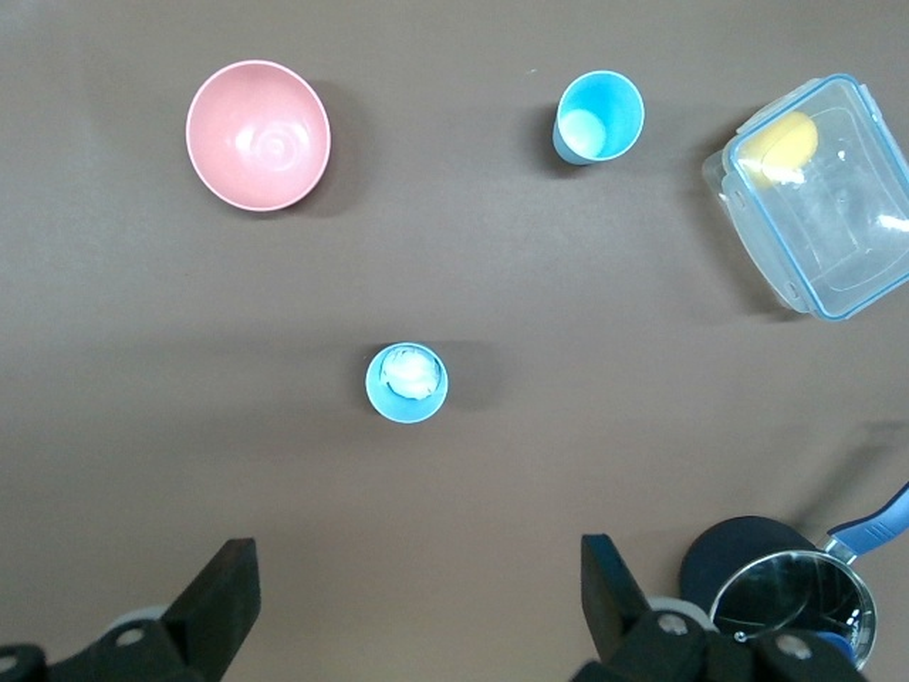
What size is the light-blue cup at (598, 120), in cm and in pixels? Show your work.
True size ~ 8.6 cm
Edge pixels: (598, 71), (598, 161)
Apparent size = 161 - 71 = 90 px
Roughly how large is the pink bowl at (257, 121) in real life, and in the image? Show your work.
True size ~ 13.4 cm
Edge pixels: (205, 83), (310, 188)
Apparent size = sqrt((310 - 205)**2 + (188 - 83)**2) = 148 px
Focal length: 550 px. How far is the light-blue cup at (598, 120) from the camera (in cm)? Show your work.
Distance = focal length * true size / apparent size = 550 * 8.6 / 90 = 52.6 cm
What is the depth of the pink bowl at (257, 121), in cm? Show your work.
Distance = focal length * true size / apparent size = 550 * 13.4 / 148 = 49.8 cm
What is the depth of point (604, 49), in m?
0.545
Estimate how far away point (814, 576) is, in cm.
54.6
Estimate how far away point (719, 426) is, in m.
0.602
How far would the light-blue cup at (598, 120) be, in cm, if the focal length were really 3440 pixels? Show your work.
Distance = focal length * true size / apparent size = 3440 * 8.6 / 90 = 328.7 cm
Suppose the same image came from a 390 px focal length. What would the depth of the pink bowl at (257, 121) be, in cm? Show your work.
Distance = focal length * true size / apparent size = 390 * 13.4 / 148 = 35.3 cm
